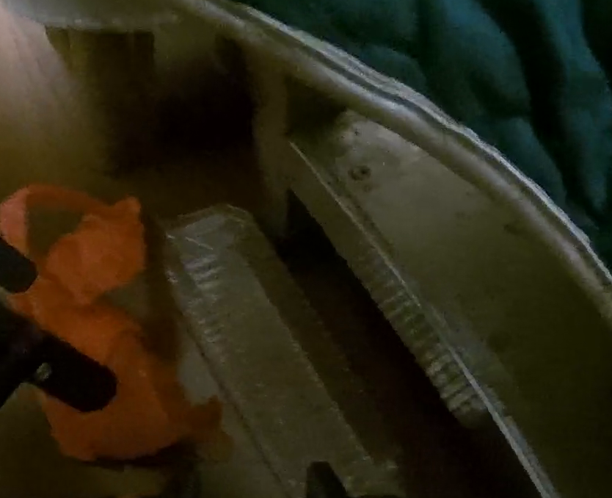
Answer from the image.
The spot at pixel (92, 46) — depth?
(A) 27.3 in
(B) 10.5 in
(C) 16.9 in
B
Could you figure out which of the spot at pixel (480, 398) and the spot at pixel (266, 495) is farther away?
(A) the spot at pixel (266, 495)
(B) the spot at pixel (480, 398)
A
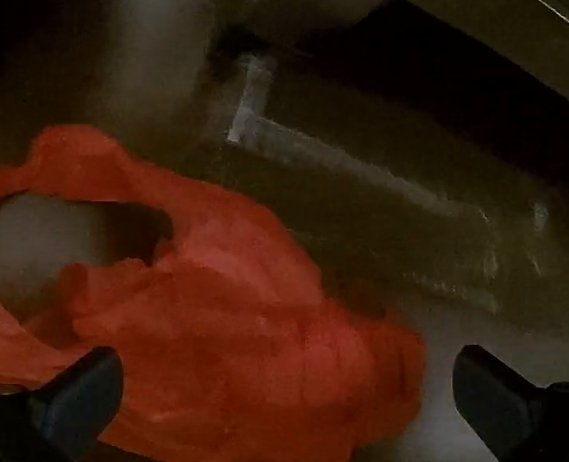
The spot at pixel (82, 51) — depth?
(A) 4.1 in
(B) 1.9 in
(C) 8.8 in
(D) 0.9 in
C
Could you figure out which of the spot at pixel (207, 283) and the spot at pixel (567, 87) is farther away?
(A) the spot at pixel (567, 87)
(B) the spot at pixel (207, 283)
A
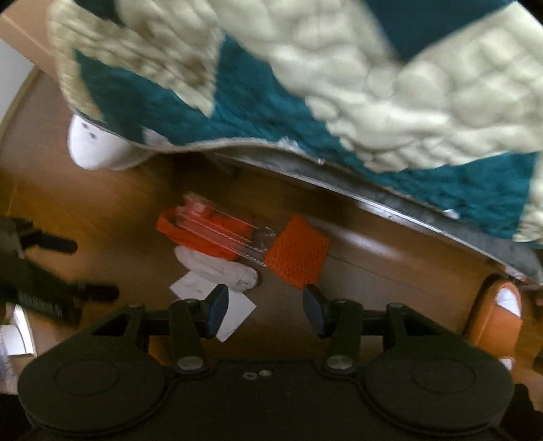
The spot at pixel (458, 212) — depth?
(A) 5.6 in
(B) 2.6 in
(C) 1.2 in
(D) 0.6 in
A
Could you figure out which of the spot at pixel (268, 271) and the spot at pixel (225, 72) is farther away?
(A) the spot at pixel (268, 271)
(B) the spot at pixel (225, 72)
A
